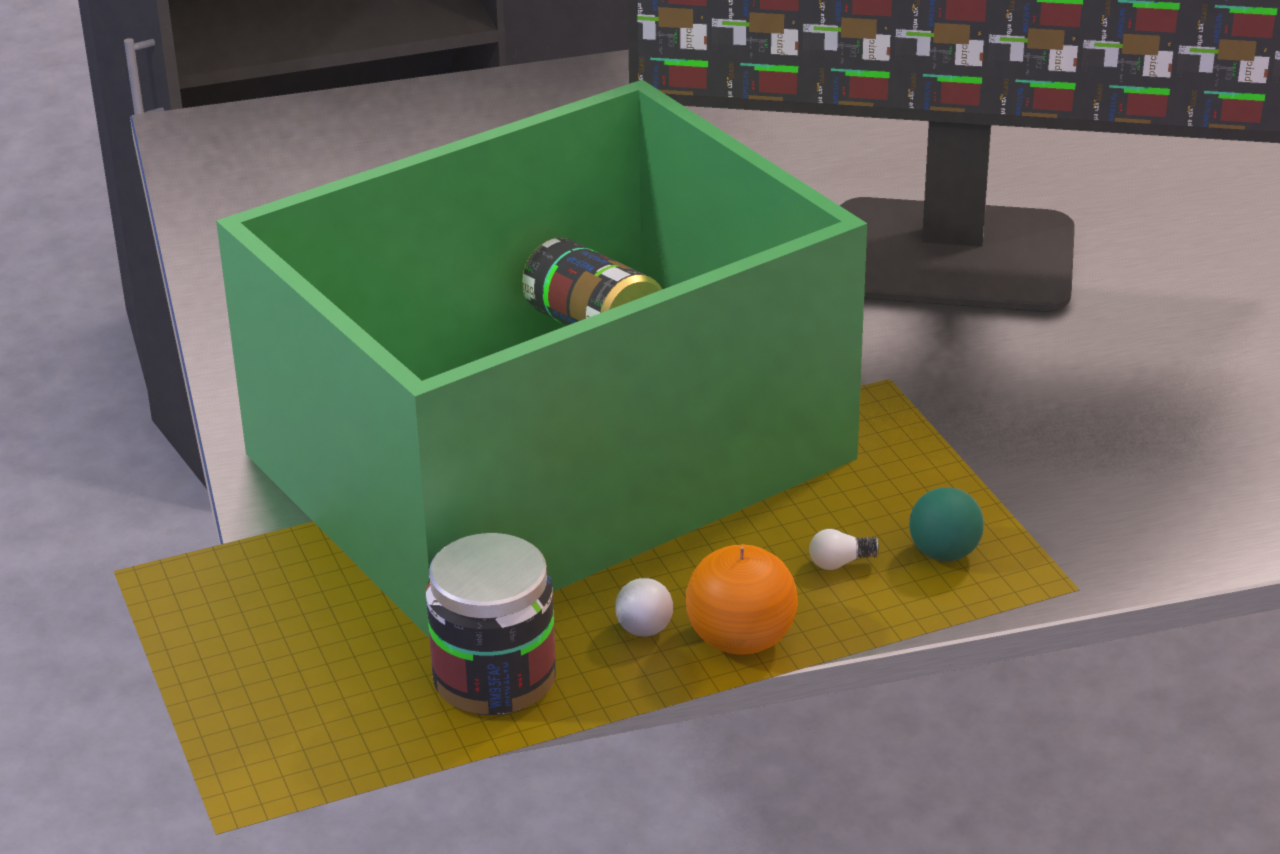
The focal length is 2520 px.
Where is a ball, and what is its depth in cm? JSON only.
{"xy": [644, 607], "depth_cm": 183.6}
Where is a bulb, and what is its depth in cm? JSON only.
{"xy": [840, 548], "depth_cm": 190.7}
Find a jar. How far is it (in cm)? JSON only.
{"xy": [491, 624], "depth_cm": 174.2}
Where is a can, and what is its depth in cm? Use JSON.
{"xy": [579, 281], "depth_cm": 204.8}
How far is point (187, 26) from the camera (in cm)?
336.8
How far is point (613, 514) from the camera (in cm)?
190.8
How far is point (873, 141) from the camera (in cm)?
249.1
